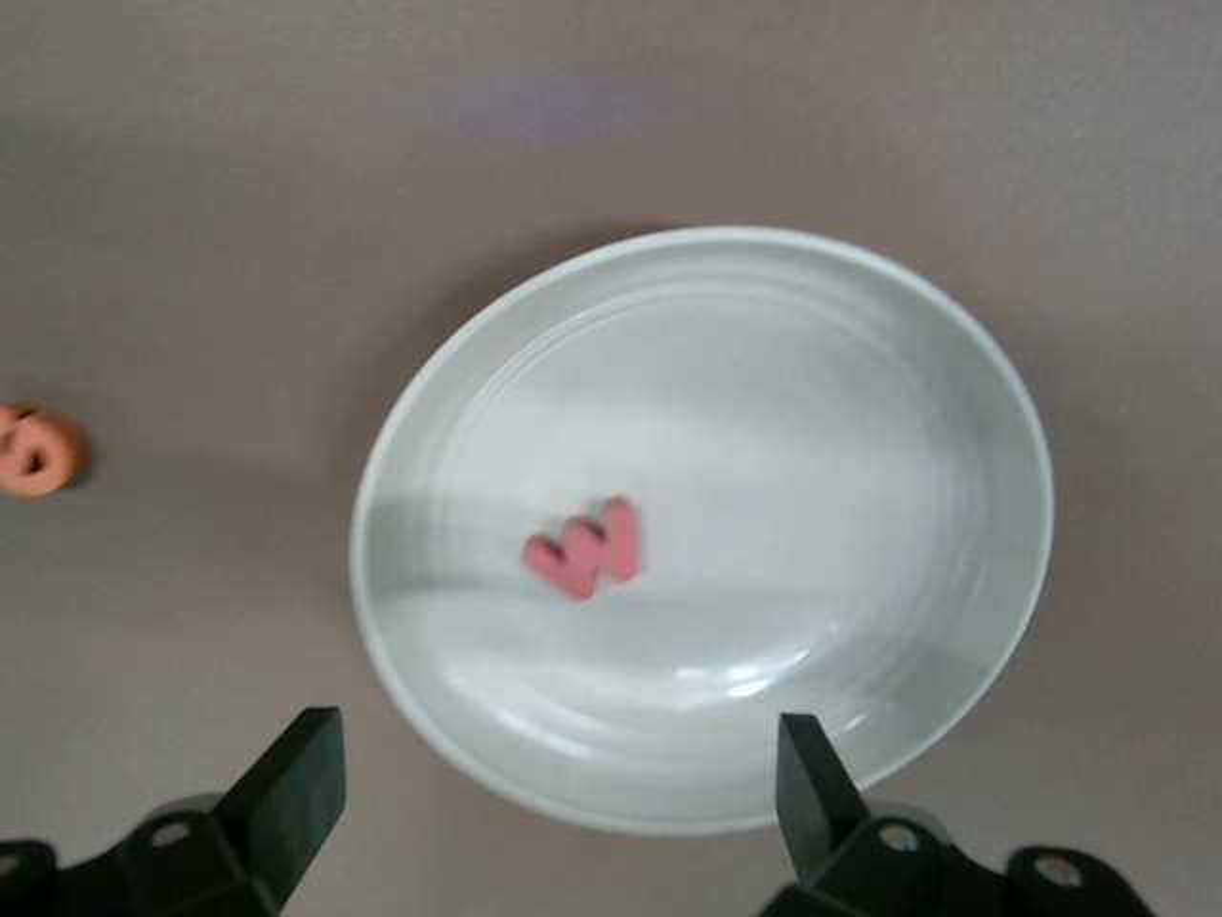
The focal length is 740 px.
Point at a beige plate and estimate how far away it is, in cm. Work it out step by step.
Position in the image: (802, 440)
Edge pixels: (370, 653), (1034, 406)
Span in the image = √((1034 − 370)² + (653 − 406)²) = 708 px
True span ≈ 19.5 cm
Distance = focal length × true span ÷ span in the image = 740 × 19.5 ÷ 708 = 20.4 cm
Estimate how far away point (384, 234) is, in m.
0.195
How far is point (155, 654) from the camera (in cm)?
24.7
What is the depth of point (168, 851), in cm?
10.1
